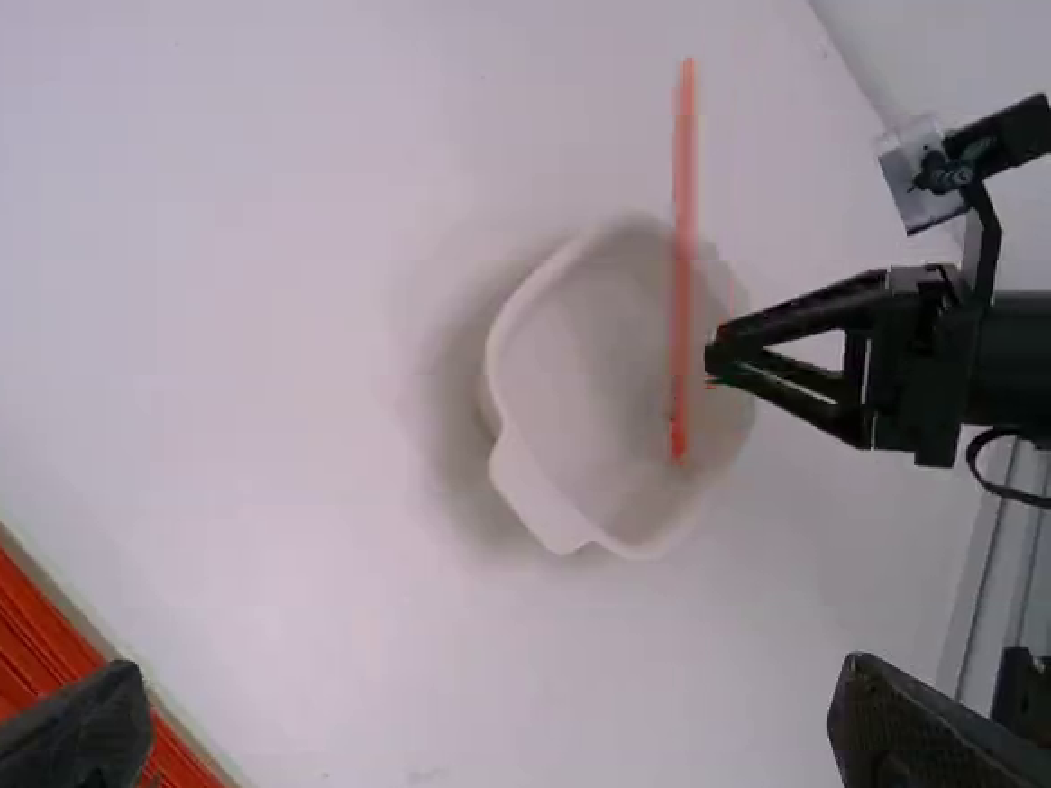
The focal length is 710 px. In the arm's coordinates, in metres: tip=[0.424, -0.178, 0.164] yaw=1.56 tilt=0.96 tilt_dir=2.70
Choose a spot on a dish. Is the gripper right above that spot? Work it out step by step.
Dish: pixel (520, 489)
Spot straight below the gripper: (215, 711)
Gap right in the image: about 0.104 m
Gap up in the image: about 0.088 m
Image right, in the arm's axes = (cos(yaw), sin(yaw)) = (cos(1.56), sin(1.56)) = (0.011, 1.000)
Image up, in the arm's axes = (-sin(yaw), cos(yaw)) = (-1.000, 0.011)
Move = gap right * image right + gap up * image up = 0.104 * (0.011, 1.000) + 0.088 * (-1.000, 0.011) = (-0.087, 0.105) m
Goal = tip + move = (0.424, -0.178) + (-0.087, 0.105) = (0.337, -0.073) m
Distance to move = sqrt((-0.087)^2 + 0.105^2) = 0.136 m
Lined up (within 0.02 m)? 0.136 >= 0.02, so no
